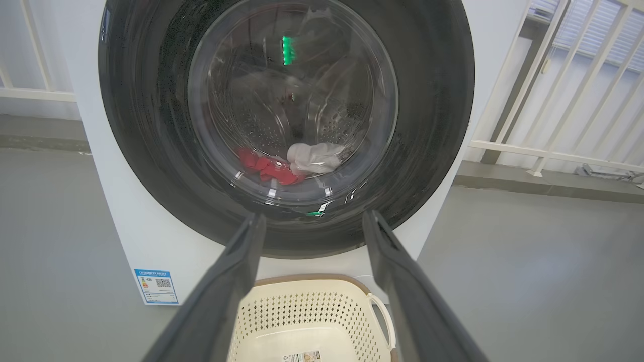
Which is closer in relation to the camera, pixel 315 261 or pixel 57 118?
pixel 315 261

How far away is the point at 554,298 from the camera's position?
2.244 feet

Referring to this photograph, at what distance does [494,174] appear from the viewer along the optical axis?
129.8 cm

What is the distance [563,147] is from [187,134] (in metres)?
1.804

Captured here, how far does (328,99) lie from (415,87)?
135mm

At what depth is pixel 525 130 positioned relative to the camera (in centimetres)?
127.0

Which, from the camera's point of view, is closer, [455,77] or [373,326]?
[455,77]

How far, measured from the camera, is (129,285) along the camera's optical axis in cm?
53.3

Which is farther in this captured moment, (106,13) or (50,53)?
(50,53)

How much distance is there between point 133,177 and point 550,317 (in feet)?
3.268

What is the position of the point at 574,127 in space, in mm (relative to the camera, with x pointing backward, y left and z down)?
(-1239, -1345, -261)

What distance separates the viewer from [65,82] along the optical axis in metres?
0.903

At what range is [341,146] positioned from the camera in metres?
0.446

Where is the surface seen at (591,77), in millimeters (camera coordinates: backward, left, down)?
(-1090, -1290, -478)

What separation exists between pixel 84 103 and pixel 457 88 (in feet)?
1.550

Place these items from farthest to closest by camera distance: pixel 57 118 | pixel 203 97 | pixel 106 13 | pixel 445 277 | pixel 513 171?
pixel 513 171 > pixel 57 118 > pixel 445 277 > pixel 203 97 > pixel 106 13

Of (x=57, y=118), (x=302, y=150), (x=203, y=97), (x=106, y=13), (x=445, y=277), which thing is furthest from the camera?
(x=57, y=118)

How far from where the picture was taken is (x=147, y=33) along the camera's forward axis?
0.836ft

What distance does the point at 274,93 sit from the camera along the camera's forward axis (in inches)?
15.33

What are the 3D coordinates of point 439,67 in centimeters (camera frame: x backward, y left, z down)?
(-30.0, -14.7, -13.6)

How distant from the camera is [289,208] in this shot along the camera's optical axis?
0.399 meters

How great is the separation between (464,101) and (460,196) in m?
0.990

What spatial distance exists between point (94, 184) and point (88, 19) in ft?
2.606
